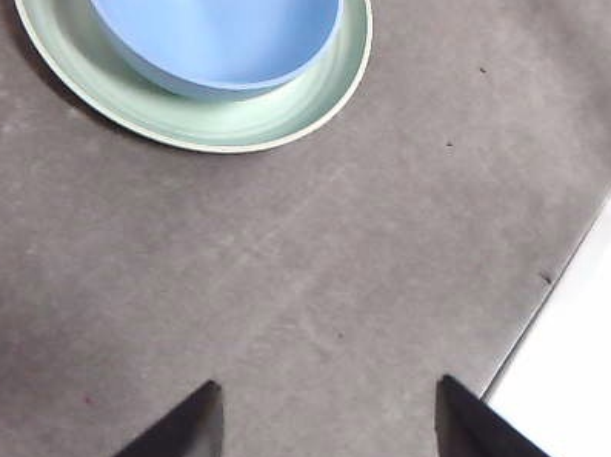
Query: If the hand sits mid-frame, which side of it, right or left, has more room to spare because of the green plate located at (51,0)?
Result: Right
Query: To centre the green plate located at (51,0) in view, should the wrist camera pan right or left?
Result: Left
